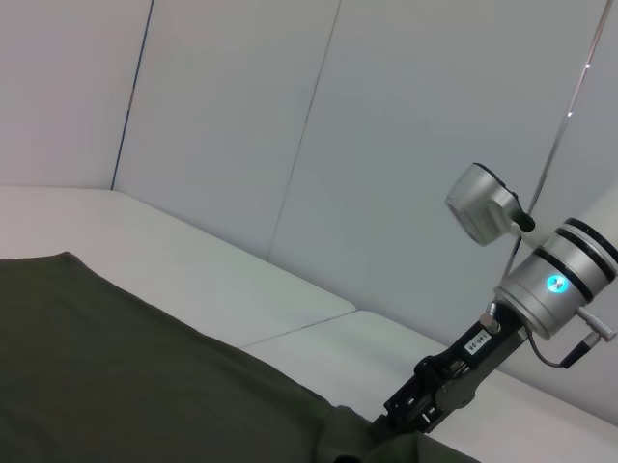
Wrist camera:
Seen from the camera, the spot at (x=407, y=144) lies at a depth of 87.2 centimeters.
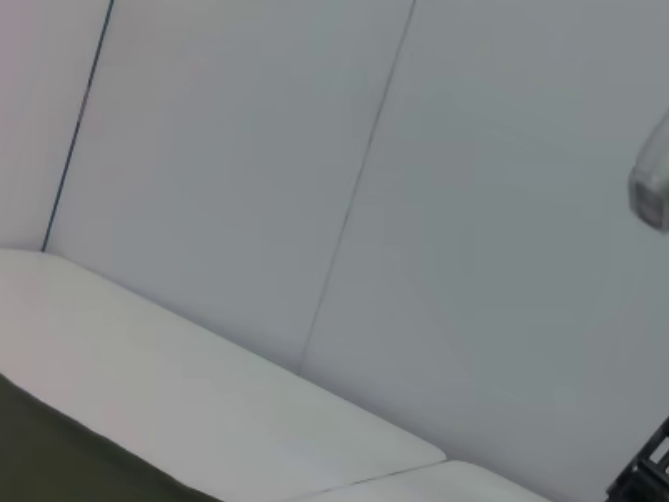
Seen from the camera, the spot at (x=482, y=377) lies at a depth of 92.9 centimeters.
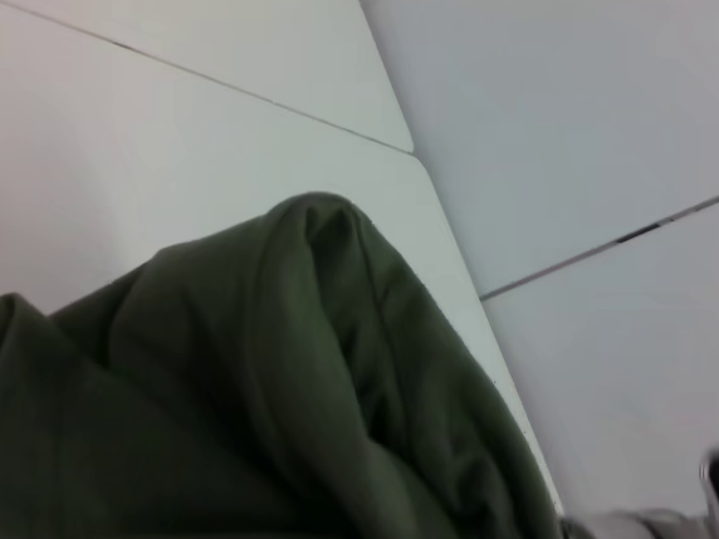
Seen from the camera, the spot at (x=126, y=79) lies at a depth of 46.0 centimeters.
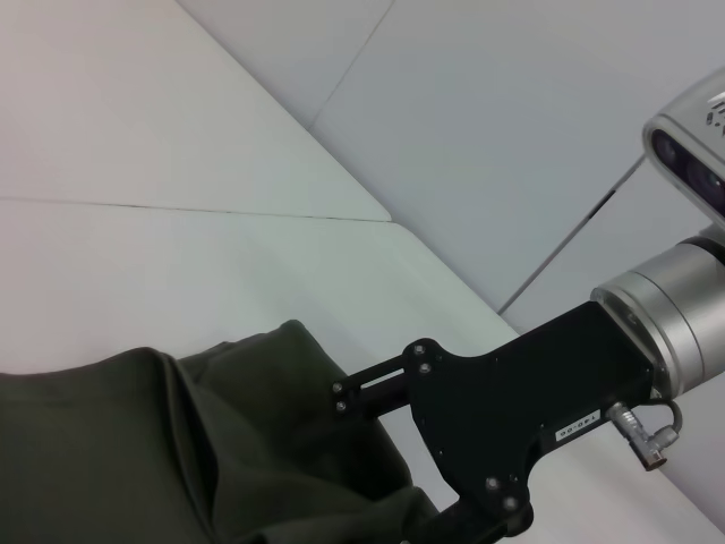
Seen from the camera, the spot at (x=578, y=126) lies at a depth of 80.5 centimeters.
